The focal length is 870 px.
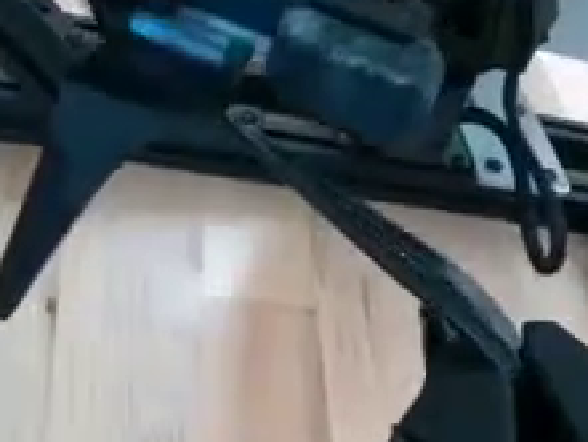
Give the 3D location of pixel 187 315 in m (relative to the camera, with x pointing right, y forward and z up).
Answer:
(-0.037, 0.322, -0.034)

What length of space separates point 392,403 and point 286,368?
0.041 m

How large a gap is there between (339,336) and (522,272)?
0.106 m

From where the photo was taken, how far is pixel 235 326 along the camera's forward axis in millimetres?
324

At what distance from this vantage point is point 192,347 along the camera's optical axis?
0.312 m

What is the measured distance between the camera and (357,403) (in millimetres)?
311

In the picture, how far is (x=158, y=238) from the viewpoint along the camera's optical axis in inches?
13.63

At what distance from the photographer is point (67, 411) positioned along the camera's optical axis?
0.926 ft

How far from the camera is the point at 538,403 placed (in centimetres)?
8.4

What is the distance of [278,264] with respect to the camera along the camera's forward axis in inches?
13.90

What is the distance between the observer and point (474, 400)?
0.079 meters

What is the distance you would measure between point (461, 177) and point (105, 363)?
0.623 ft

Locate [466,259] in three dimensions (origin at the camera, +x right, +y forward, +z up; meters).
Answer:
(0.079, 0.386, -0.018)

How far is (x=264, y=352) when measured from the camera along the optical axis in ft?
1.042

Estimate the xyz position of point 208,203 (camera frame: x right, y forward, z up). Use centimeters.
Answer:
(-3.4, 36.9, 0.7)

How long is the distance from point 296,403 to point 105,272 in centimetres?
8.4

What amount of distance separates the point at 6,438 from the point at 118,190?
0.118 m
